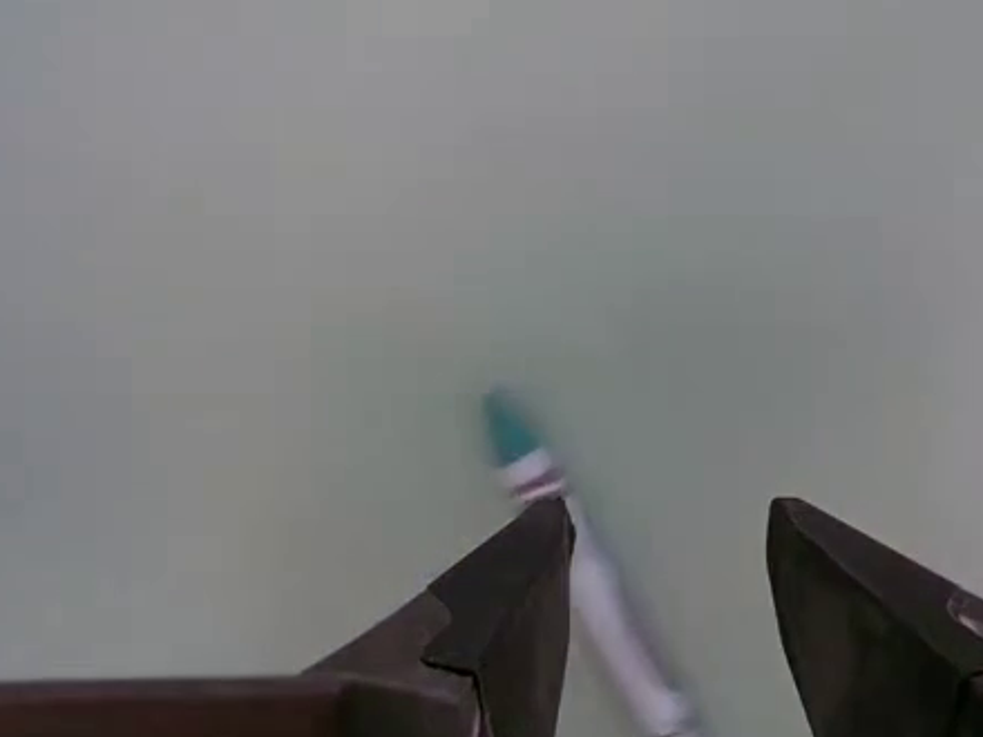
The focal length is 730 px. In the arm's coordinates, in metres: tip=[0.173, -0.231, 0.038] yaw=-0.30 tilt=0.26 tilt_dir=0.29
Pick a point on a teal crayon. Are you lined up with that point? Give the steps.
Teal crayon: pixel (586, 601)
Going straight down, the gripper lands at: (617, 473)
Gap right in the picture ≈ -0.006 m
Gap up in the picture ≈ -0.027 m
Picture right, in the arm's axes = (cos(yaw), sin(yaw)) = (cos(-0.30), sin(-0.30)) = (0.955, -0.296)
Picture up, in the arm's axes = (-sin(yaw), cos(yaw)) = (0.296, 0.955)
Move = gap right * picture right + gap up * picture up = -0.006 * (0.955, -0.296) + (-0.027) * (0.296, 0.955) = (-0.014, -0.024) m
Target = tip + move = (0.173, -0.231) + (-0.014, -0.024) = (0.159, -0.255) m
Length of the move = sqrt((-0.014)^2 + (-0.024)^2) = 0.028 m
Lined up (within 0.02 m)? 0.028 >= 0.02, so no
